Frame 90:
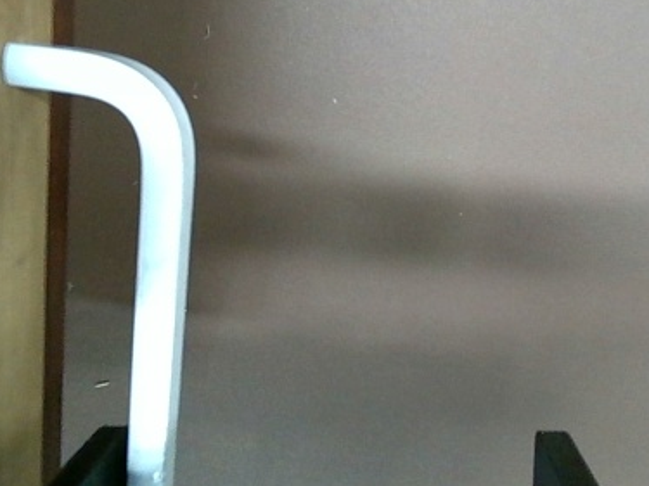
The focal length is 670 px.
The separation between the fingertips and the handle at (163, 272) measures 71 mm.
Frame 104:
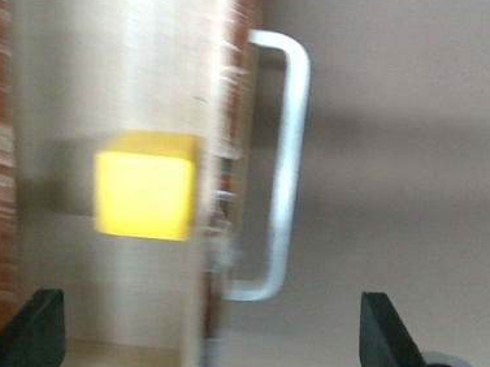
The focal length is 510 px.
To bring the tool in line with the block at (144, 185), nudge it left.
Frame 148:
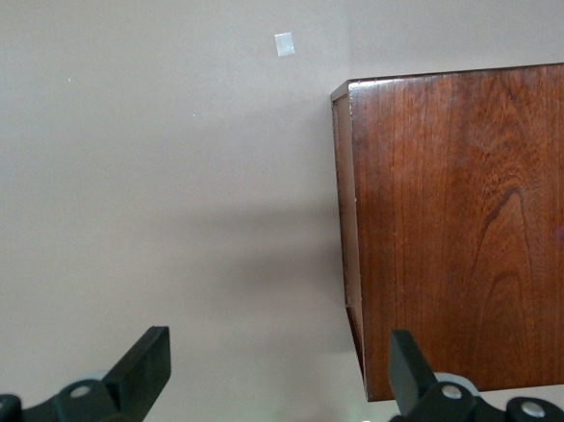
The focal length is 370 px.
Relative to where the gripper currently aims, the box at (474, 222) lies 178 mm to the right and 19 mm up.
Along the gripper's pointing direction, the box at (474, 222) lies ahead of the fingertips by 204 mm.
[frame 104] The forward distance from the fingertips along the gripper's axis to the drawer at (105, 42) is 132 mm.
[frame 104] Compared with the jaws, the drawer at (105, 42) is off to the left.
